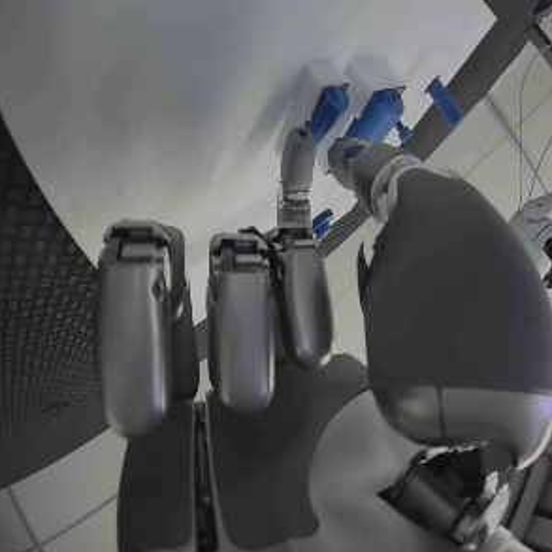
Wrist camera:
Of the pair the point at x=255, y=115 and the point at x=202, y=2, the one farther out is the point at x=255, y=115.
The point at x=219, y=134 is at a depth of 10.0 cm.
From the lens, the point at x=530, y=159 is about 86.2 cm away.
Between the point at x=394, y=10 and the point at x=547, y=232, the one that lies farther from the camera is the point at x=547, y=232.
